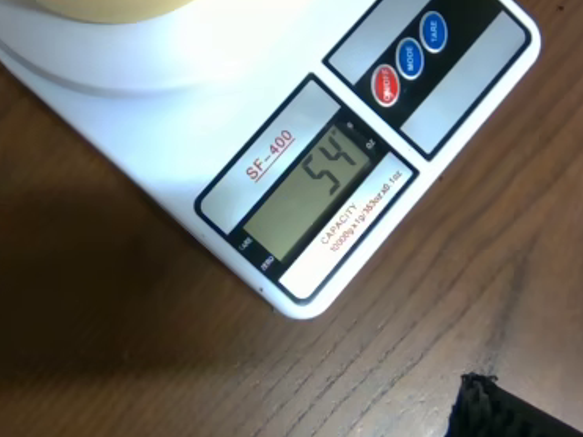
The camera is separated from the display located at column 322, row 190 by 19 cm.
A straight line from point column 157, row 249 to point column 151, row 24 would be 8 cm long.
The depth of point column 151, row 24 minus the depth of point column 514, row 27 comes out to -4 cm.
